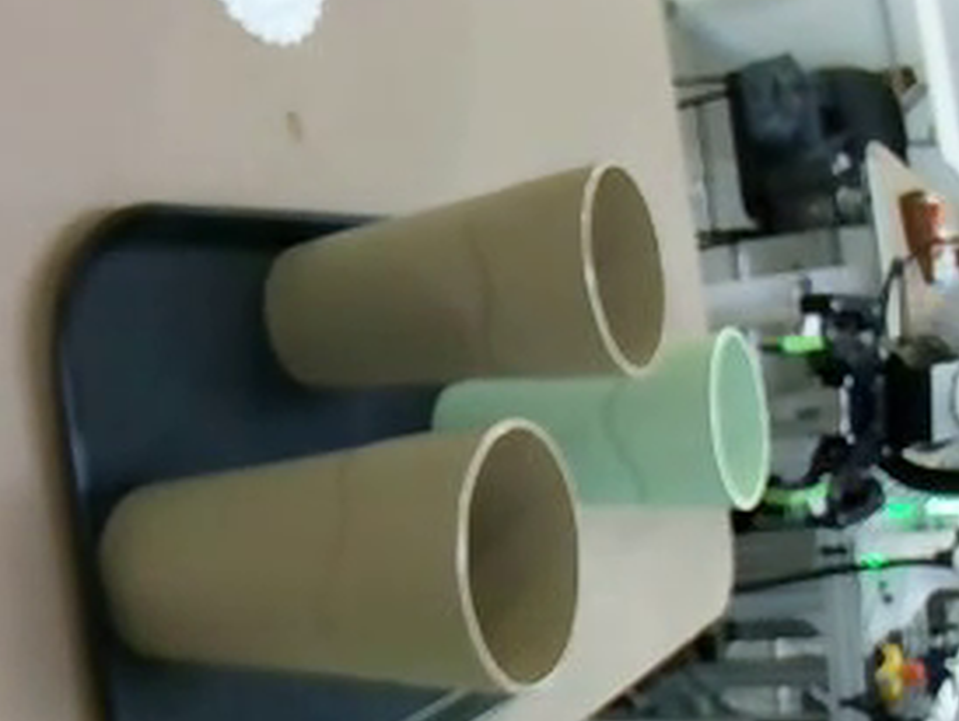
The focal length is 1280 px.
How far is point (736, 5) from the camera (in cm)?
359.0
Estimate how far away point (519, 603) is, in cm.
43.3
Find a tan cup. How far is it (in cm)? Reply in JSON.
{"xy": [407, 558], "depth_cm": 36.6}
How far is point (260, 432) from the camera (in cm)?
54.0
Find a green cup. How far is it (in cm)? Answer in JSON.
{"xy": [673, 435], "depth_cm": 60.3}
